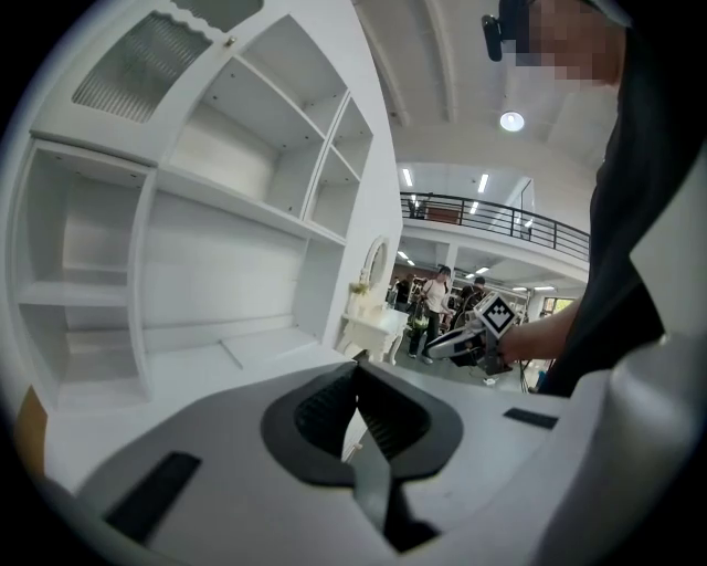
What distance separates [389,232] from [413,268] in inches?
150.95

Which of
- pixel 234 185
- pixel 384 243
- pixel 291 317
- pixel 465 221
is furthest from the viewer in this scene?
pixel 465 221

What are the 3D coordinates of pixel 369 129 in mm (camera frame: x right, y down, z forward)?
(77, -769, 658)

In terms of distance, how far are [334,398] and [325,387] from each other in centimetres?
1.3

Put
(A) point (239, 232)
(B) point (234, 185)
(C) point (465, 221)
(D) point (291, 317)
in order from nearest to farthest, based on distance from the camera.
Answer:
(B) point (234, 185)
(A) point (239, 232)
(D) point (291, 317)
(C) point (465, 221)

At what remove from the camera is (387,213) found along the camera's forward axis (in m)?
1.78

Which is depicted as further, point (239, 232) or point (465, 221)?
point (465, 221)

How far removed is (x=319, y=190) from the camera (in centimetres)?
80.6

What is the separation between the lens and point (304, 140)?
1.563 feet

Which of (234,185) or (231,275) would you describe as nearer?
(234,185)

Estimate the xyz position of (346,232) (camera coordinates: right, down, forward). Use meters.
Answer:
(-0.035, -0.229, 0.735)

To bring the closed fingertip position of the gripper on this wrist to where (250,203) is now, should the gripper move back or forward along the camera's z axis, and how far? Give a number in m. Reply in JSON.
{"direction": "forward", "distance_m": 0.237}

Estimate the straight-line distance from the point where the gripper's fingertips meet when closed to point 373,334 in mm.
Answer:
1260

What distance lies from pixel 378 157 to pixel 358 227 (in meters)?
0.69

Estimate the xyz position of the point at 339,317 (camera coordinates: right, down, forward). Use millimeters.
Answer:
(-122, 294, 1388)

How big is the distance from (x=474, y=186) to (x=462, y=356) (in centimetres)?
559.7

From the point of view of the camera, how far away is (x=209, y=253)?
457 millimetres

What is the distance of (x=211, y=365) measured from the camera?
0.40 meters

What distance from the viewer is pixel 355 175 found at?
0.66 metres

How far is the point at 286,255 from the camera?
2.496 feet

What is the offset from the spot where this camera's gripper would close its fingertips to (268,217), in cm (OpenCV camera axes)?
(-27.7, -26.2, 36.3)

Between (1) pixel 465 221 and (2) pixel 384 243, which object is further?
(1) pixel 465 221

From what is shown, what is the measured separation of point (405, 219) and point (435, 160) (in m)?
2.10

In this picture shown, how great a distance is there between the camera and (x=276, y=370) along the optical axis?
0.51 meters

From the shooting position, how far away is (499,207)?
133.77 inches

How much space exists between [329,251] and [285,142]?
502 millimetres

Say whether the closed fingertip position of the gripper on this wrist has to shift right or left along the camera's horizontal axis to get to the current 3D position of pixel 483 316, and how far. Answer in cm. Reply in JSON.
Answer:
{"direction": "right", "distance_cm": 23.6}
